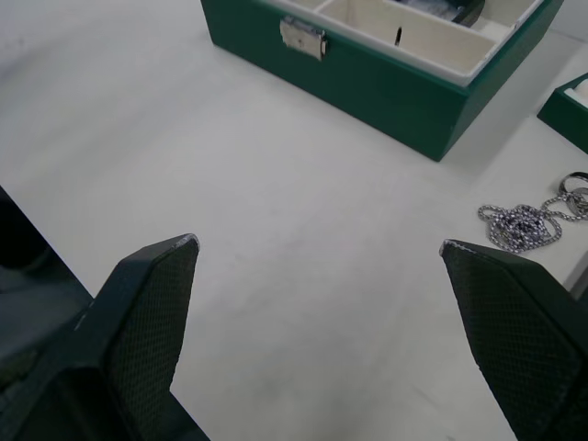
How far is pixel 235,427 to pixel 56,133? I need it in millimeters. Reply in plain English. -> Roughly 252 millimetres.
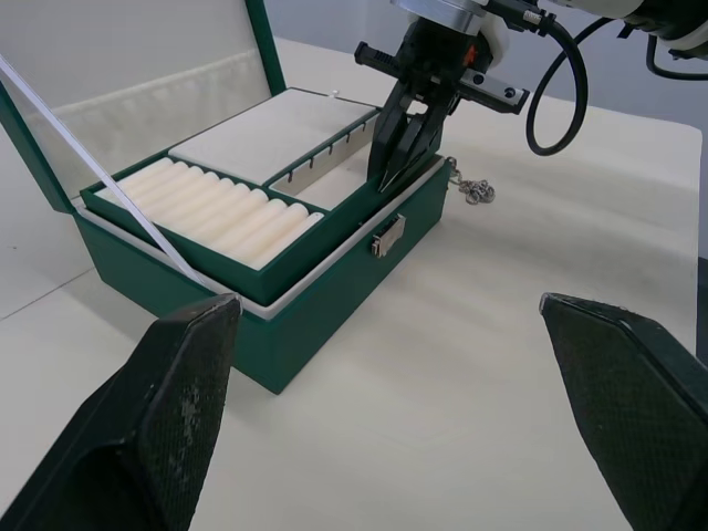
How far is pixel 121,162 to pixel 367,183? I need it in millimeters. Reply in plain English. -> Roughly 203 millimetres.
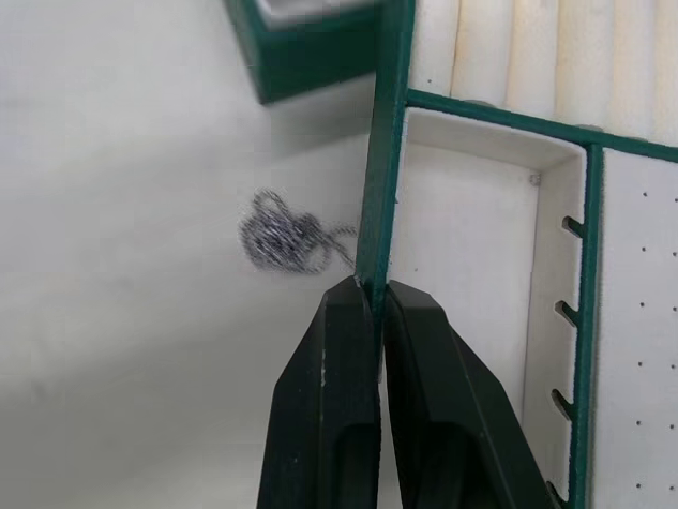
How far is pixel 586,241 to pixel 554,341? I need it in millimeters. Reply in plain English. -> Roughly 28 millimetres.
